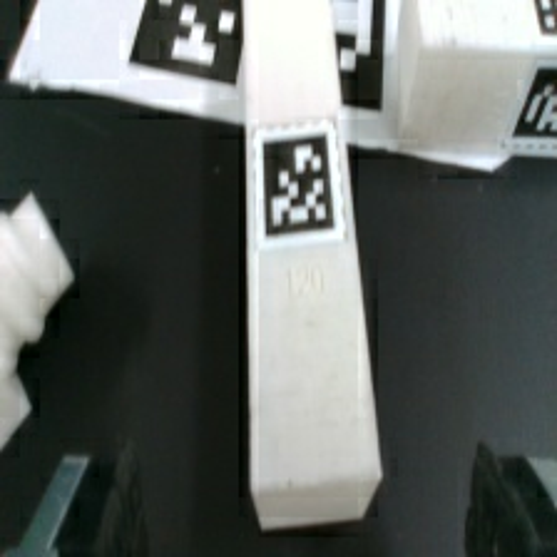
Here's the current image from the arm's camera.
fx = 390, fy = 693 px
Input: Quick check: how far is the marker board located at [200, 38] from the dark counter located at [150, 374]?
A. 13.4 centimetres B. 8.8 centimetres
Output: B. 8.8 centimetres
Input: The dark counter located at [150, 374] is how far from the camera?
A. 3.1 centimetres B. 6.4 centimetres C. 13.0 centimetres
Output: C. 13.0 centimetres
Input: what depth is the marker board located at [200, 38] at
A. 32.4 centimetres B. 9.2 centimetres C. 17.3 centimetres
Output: C. 17.3 centimetres
